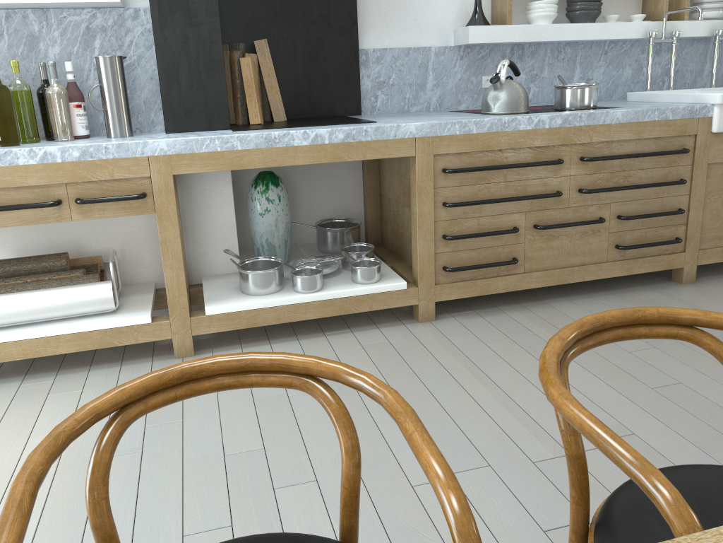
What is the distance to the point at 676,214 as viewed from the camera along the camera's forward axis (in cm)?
327

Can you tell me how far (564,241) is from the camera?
10.5ft

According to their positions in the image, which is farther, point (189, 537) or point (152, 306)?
point (152, 306)

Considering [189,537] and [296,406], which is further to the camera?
[296,406]

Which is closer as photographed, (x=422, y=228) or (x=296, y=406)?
(x=296, y=406)

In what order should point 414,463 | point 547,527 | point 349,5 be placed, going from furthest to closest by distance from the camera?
point 349,5 > point 414,463 > point 547,527

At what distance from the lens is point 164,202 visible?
2610 mm

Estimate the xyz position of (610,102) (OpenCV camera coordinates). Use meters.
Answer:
(1.49, -0.90, 3.76)

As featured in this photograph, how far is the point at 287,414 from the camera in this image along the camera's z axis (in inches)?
89.6

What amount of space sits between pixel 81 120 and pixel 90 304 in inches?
31.5

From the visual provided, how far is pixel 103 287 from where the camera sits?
2674 mm

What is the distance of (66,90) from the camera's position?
2.62m

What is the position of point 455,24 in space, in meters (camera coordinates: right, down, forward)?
(0.56, -1.35, 3.72)

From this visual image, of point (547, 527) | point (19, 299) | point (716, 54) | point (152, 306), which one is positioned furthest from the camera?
point (716, 54)

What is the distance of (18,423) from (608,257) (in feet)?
9.21

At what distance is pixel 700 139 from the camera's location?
3245 millimetres

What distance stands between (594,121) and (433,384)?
156cm

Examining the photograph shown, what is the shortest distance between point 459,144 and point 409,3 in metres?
1.19

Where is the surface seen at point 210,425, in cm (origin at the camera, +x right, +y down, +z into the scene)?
(-54, 61, 223)

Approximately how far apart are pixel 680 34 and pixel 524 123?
171cm

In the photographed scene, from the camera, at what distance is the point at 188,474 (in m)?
1.95

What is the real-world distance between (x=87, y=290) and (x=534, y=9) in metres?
2.87

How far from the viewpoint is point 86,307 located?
2663 mm
